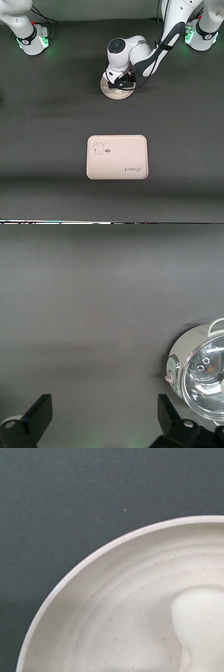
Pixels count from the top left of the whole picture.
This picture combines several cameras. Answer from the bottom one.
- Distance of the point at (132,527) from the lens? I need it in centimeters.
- approx. 18.8 cm
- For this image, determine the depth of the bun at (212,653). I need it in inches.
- approx. 6.7 in
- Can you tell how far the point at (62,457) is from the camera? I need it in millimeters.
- approx. 191 mm
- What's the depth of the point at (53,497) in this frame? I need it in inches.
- approx. 7.7 in
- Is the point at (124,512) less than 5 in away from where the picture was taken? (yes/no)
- no
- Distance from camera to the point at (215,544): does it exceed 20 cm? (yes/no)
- no
